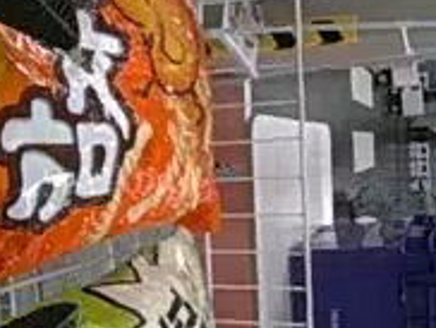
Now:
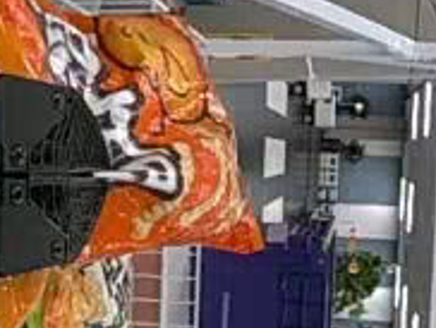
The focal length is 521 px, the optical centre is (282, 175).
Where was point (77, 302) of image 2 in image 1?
out of view
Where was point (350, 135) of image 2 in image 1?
out of view
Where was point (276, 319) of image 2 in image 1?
out of view
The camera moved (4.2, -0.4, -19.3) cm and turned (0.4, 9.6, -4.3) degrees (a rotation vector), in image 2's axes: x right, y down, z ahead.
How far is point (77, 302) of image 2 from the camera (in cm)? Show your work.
Same point in image 1: out of view, so can't triangulate
Depth ≈ 41.5 cm
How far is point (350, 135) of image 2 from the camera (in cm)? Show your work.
Same point in image 1: out of view, so can't triangulate
Depth ≈ 882.6 cm
